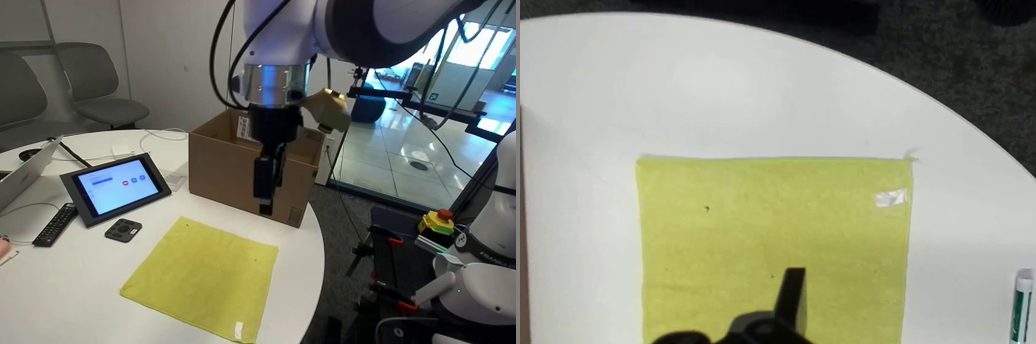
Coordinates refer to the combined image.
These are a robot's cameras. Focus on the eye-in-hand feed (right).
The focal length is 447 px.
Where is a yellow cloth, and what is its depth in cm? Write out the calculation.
Pixel: (779, 232)
Edge pixels: (643, 270), (905, 270)
Apparent size = 905 − 643 = 262 px
Physical size ≈ 31.5 cm
Distance from the camera = focal length × physical size / apparent size = 447 × 31.5 / 262 = 53.7 cm
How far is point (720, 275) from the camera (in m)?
0.538
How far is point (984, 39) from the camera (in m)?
1.265
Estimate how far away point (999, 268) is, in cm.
54.6
